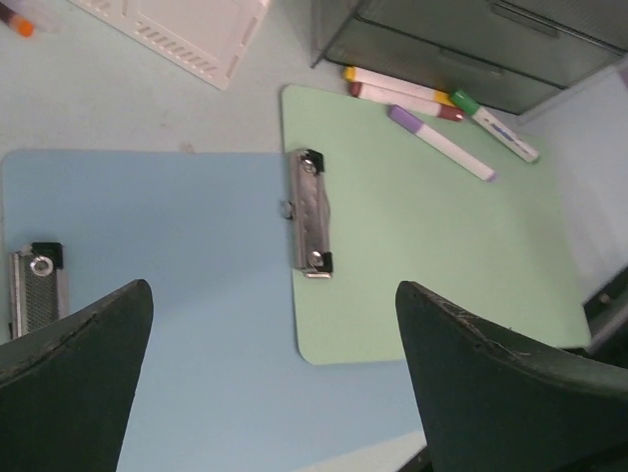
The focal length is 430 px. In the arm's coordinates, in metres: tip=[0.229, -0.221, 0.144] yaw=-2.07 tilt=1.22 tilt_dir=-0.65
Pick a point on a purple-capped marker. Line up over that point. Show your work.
Purple-capped marker: at (406, 120)
Where the gripper would land: (191, 332)
Error right in the image ≈ 0.177 m
Error up in the image ≈ 0.189 m
Image right, in the arm's axes = (cos(yaw), sin(yaw)) = (cos(-2.07), sin(-2.07)) = (-0.479, -0.878)
Image up, in the arm's axes = (-sin(yaw), cos(yaw)) = (0.878, -0.479)
Move = error right * image right + error up * image up = 0.177 * (-0.479, -0.878) + 0.189 * (0.878, -0.479) = (0.081, -0.246) m
Goal = tip + move = (0.229, -0.221) + (0.081, -0.246) = (0.310, -0.467) m
Distance to move = sqrt(0.081^2 + (-0.246)^2) = 0.259 m
Lined up already (within 0.02 m)? 0.259 >= 0.02, so no
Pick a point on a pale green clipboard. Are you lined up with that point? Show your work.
Pale green clipboard: at (445, 230)
Where the gripper would land: (191, 332)
Error right in the image ≈ 0.216 m
Error up in the image ≈ 0.095 m
Image right, in the arm's axes = (cos(yaw), sin(yaw)) = (cos(-2.07), sin(-2.07)) = (-0.479, -0.878)
Image up, in the arm's axes = (-sin(yaw), cos(yaw)) = (0.878, -0.479)
Move = error right * image right + error up * image up = 0.216 * (-0.479, -0.878) + 0.095 * (0.878, -0.479) = (-0.020, -0.235) m
Goal = tip + move = (0.229, -0.221) + (-0.020, -0.235) = (0.209, -0.456) m
Distance to move = sqrt((-0.020)^2 + (-0.235)^2) = 0.236 m
Lined up (within 0.02 m)? 0.236 >= 0.02, so no
